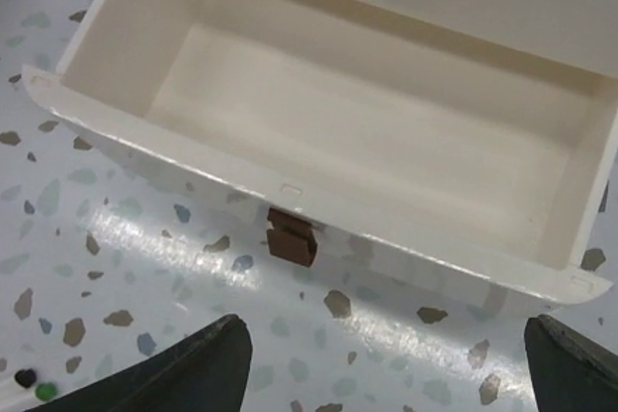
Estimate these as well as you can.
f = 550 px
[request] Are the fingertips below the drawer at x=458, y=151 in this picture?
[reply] yes
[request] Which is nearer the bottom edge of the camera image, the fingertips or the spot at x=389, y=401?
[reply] the spot at x=389, y=401
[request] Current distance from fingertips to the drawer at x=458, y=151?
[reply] 17.3 centimetres
